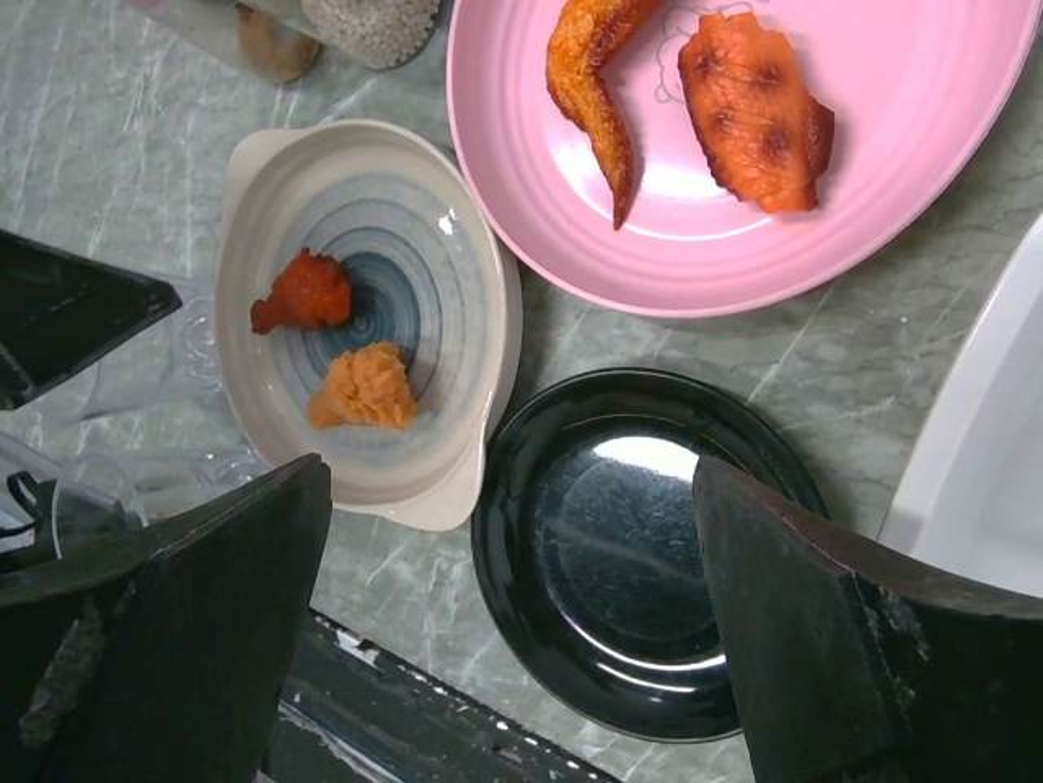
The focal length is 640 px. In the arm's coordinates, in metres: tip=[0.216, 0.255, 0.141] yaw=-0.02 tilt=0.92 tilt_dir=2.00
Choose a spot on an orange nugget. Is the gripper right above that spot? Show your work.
Orange nugget: at (761, 129)
Where the gripper would land: (666, 417)
Error right in the picture: about 0.034 m
Error up in the picture: about 0.100 m
Picture right, in the arm's axes = (cos(yaw), sin(yaw)) = (cos(-0.02), sin(-0.02)) = (1.000, -0.020)
Picture up, in the arm's axes = (-sin(yaw), cos(yaw)) = (0.020, 1.000)
Move = error right * picture right + error up * picture up = 0.034 * (1.000, -0.020) + 0.100 * (0.020, 1.000) = (0.036, 0.099) m
Target = tip + move = (0.216, 0.255) + (0.036, 0.099) = (0.252, 0.354) m
Length of the move = sqrt(0.036^2 + 0.099^2) = 0.105 m
Lined up (within 0.02 m)? 0.105 >= 0.02, so no
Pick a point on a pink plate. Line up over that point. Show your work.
Pink plate: at (915, 77)
Where the gripper would land: (666, 417)
Error right in the picture: about 0.079 m
Error up in the picture: about 0.114 m
Picture right, in the arm's axes = (cos(yaw), sin(yaw)) = (cos(-0.02), sin(-0.02)) = (1.000, -0.020)
Picture up, in the arm's axes = (-sin(yaw), cos(yaw)) = (0.020, 1.000)
Move = error right * picture right + error up * picture up = 0.079 * (1.000, -0.020) + 0.114 * (0.020, 1.000) = (0.081, 0.112) m
Target = tip + move = (0.216, 0.255) + (0.081, 0.112) = (0.297, 0.367) m
Length of the move = sqrt(0.081^2 + 0.112^2) = 0.138 m
Already lined up (within 0.02 m)? 0.138 >= 0.02, so no
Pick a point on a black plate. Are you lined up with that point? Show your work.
Black plate: at (584, 542)
Where the gripper would land: (666, 417)
Error right in the picture: about -0.040 m
Error up in the picture: about -0.058 m
Picture right, in the arm's axes = (cos(yaw), sin(yaw)) = (cos(-0.02), sin(-0.02)) = (1.000, -0.020)
Picture up, in the arm's axes = (-sin(yaw), cos(yaw)) = (0.020, 1.000)
Move = error right * picture right + error up * picture up = -0.040 * (1.000, -0.020) + (-0.058) * (0.020, 1.000) = (-0.041, -0.057) m
Target = tip + move = (0.216, 0.255) + (-0.041, -0.057) = (0.175, 0.198) m
Length of the move = sqrt((-0.041)^2 + (-0.057)^2) = 0.070 m
Lined up (within 0.02 m)? 0.070 >= 0.02, so no
